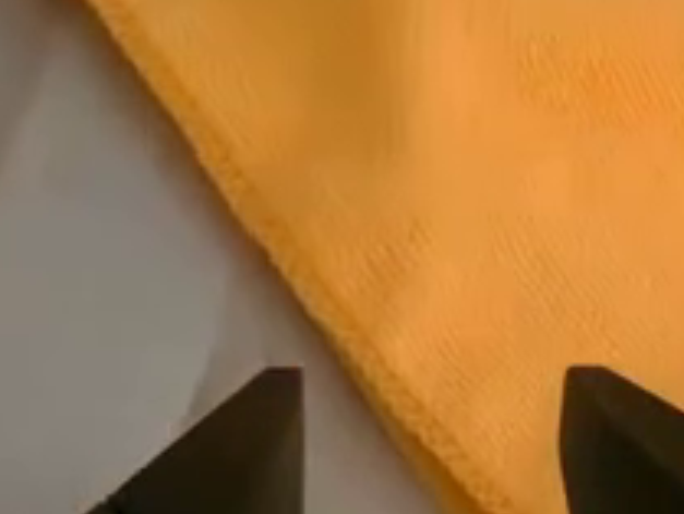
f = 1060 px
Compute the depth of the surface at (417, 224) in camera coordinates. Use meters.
Along the camera's viewing axis, the surface at (417, 224) is 0.193 m out.
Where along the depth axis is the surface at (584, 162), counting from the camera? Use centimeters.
Measured from the camera, the surface at (584, 162) is 21.1 cm away.
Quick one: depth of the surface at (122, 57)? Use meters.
The distance from the camera to the surface at (122, 57) is 0.180 m.
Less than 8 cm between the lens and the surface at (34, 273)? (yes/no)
no
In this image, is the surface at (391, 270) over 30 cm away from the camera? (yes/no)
no
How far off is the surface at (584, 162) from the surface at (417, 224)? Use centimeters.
As the crow flies, the surface at (417, 224) to the surface at (584, 162) is 4.1 cm.
